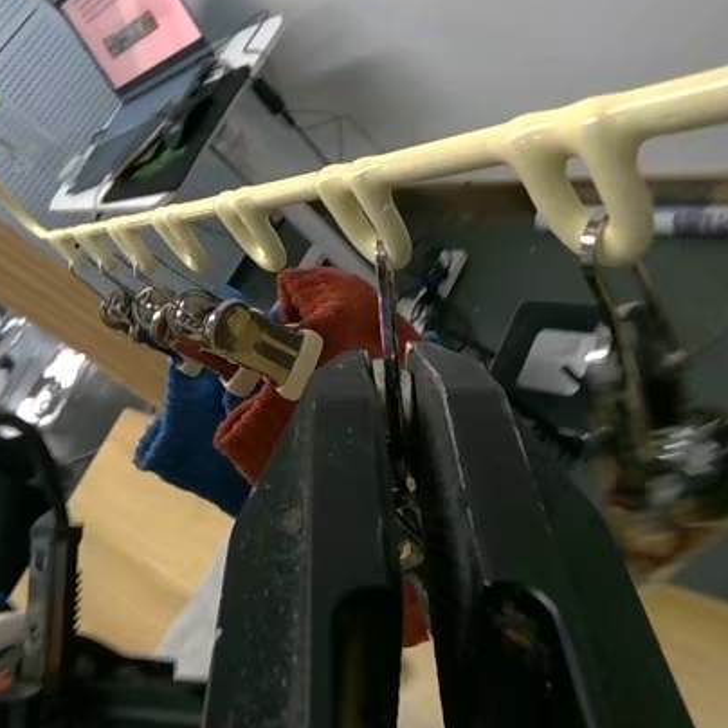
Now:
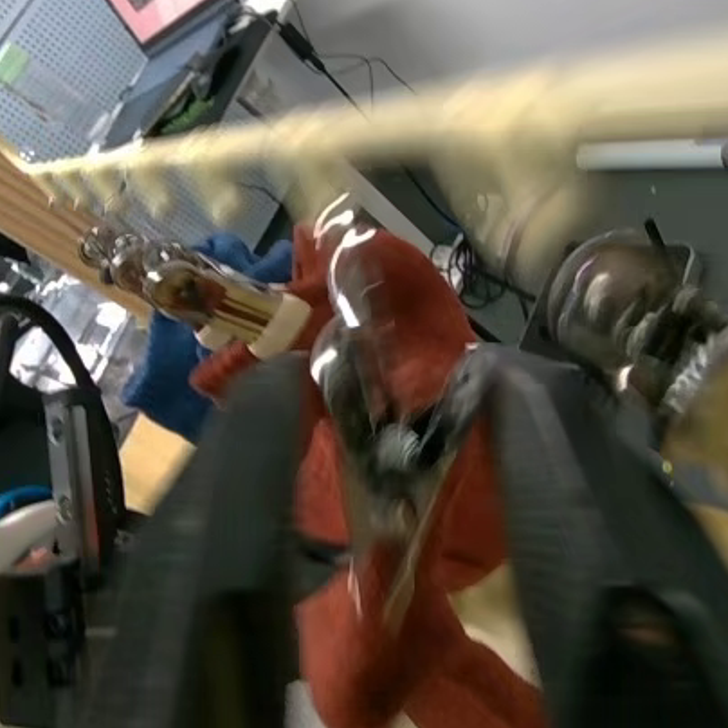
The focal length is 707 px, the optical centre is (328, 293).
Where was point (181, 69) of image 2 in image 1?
[154, 116]
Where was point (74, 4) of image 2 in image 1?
[52, 47]
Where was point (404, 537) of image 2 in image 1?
moved
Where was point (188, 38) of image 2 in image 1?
[162, 86]
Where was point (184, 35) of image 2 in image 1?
[159, 83]
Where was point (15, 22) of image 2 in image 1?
out of view
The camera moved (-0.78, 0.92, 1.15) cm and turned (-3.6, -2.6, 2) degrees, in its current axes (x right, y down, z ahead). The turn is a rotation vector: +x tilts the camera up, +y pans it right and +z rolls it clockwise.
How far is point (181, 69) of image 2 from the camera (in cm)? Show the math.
Same point in image 1: (154, 116)
Lens distortion: small
With the camera's turn undone = (154, 116) rotated by (3.6, 2.6, -2) degrees = (178, 76)
Parallax in y = 76 − 69 = 7 px, too small to triangulate
Estimated depth ≈ 123.0 cm
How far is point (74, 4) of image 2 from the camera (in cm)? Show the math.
Same point in image 1: (52, 47)
Lens distortion: small
With the camera's turn undone = (52, 47) rotated by (3.6, 2.6, -2) degrees = (73, 10)
Parallax in y = 10 − 4 = 6 px, too small to triangulate
Estimated depth ≈ 156.7 cm
